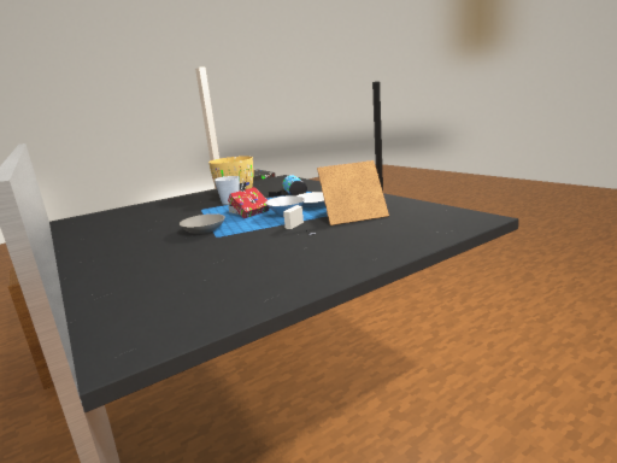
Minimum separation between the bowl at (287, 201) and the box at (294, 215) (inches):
1.3 inches
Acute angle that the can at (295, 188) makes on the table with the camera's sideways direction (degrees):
75 deg
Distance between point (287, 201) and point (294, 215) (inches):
7.2 inches
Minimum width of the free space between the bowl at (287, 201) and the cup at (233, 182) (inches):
8.9 inches
